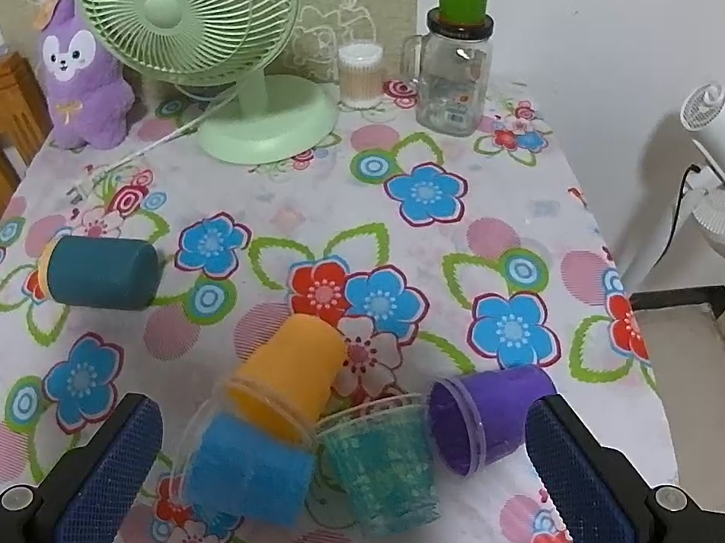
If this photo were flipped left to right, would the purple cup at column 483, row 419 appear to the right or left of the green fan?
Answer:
left
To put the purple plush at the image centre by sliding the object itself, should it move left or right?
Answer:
right
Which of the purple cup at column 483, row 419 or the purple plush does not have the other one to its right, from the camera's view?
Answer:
the purple cup
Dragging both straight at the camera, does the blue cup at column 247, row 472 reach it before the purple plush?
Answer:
yes
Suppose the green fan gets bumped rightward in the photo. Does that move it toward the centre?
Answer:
yes
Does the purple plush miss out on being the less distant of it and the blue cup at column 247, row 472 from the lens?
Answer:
yes
